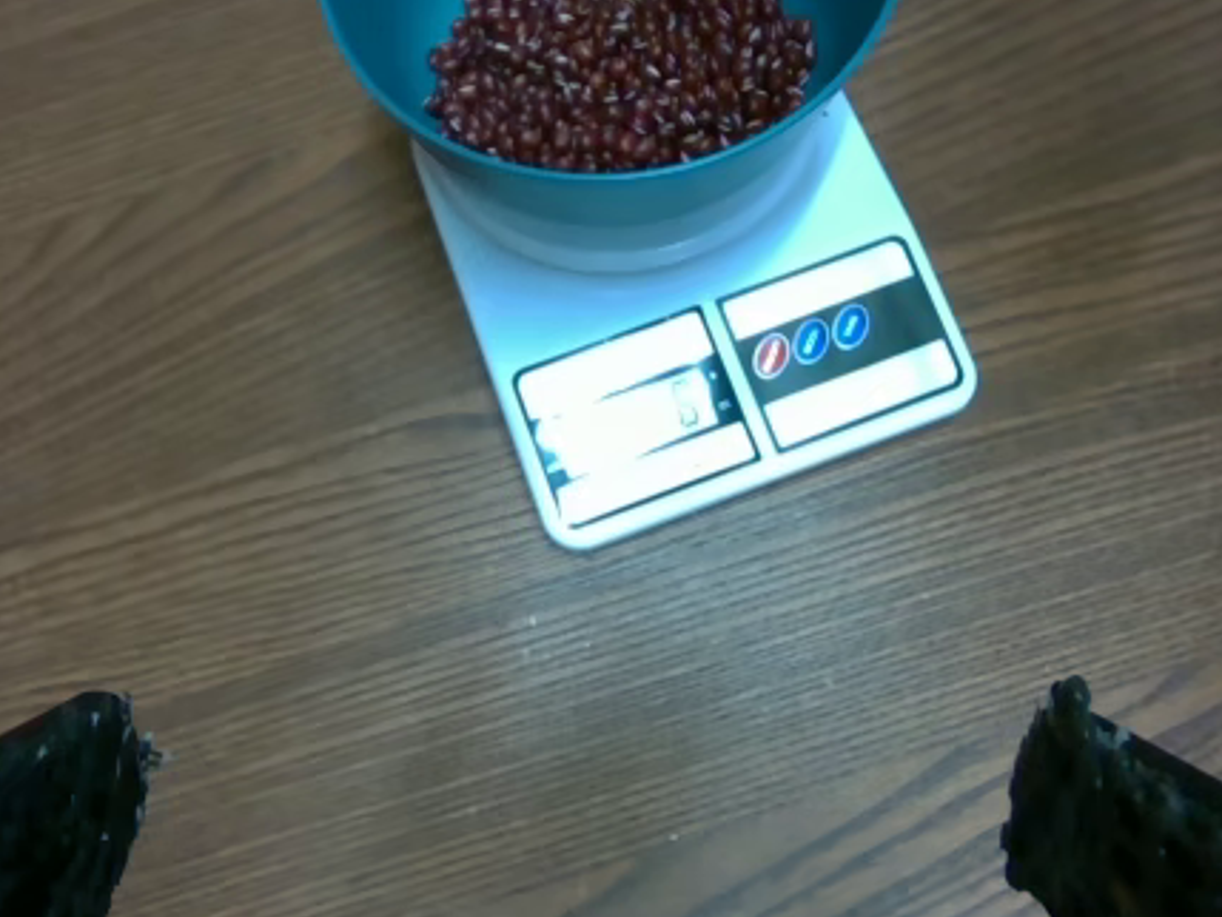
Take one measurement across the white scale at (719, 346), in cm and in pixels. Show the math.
True size ~ 15.2 cm
Edges: (484, 356), (902, 205)
Size in pixels = sqrt((902 - 484)**2 + (356 - 205)**2) = 444 px
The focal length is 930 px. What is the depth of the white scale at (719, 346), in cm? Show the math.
Depth = focal length * true size / size in pixels = 930 * 15.2 / 444 = 31.8 cm
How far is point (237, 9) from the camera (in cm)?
38.5
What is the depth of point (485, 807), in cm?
29.2
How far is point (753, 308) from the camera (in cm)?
31.1
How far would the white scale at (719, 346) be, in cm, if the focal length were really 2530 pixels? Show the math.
Depth = focal length * true size / size in pixels = 2530 * 15.2 / 444 = 86.6 cm
